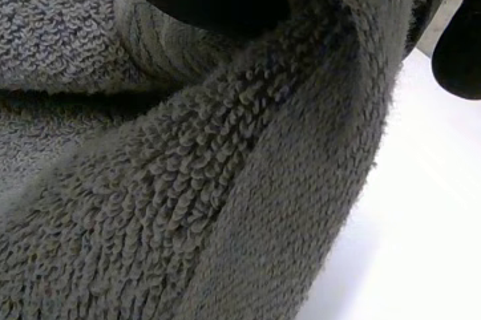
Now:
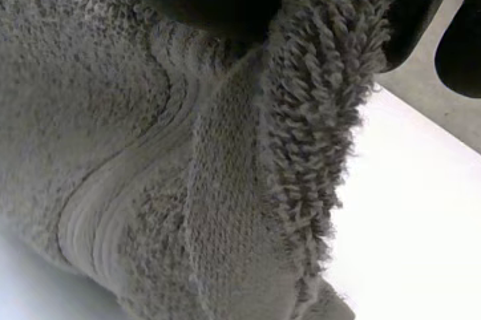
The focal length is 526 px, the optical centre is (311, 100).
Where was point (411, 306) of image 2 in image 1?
out of view
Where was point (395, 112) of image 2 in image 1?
out of view
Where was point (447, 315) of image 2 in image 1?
out of view
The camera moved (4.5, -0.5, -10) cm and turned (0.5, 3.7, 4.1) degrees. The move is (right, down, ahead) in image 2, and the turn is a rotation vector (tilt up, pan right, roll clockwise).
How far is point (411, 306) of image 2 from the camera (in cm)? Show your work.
Match in image 1: out of view, so can't triangulate
Estimated depth ≈ 44.0 cm
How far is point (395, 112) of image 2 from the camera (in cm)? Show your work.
Match in image 1: out of view, so can't triangulate
Estimated depth ≈ 69.2 cm
